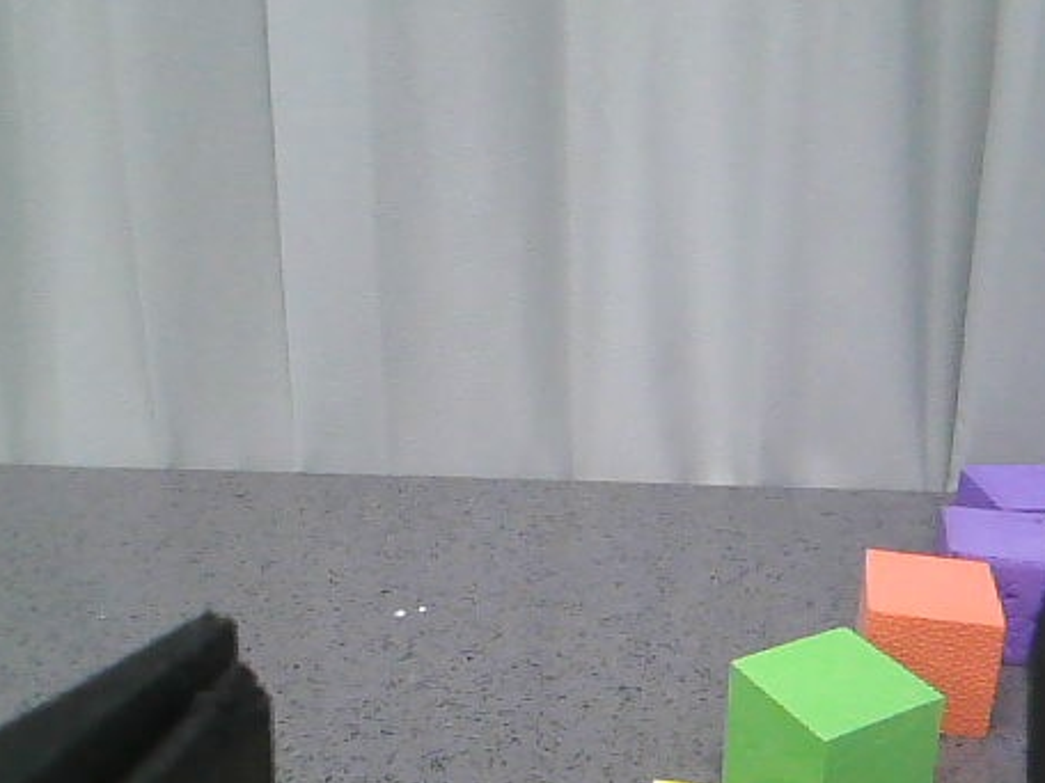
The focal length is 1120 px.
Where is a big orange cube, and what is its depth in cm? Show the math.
Pixel: (931, 612)
Edge pixels: (862, 632), (1001, 652)
Span in pixels = sqrt((1001 - 862)^2 + (652 - 632)^2) = 140 px
Actual span: about 6.0 cm
Distance = focal length * actual span / span in pixels = 1120 * 6.0 / 140 = 48.0 cm
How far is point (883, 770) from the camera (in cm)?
42.8
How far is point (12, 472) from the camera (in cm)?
74.6
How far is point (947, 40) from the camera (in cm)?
68.6
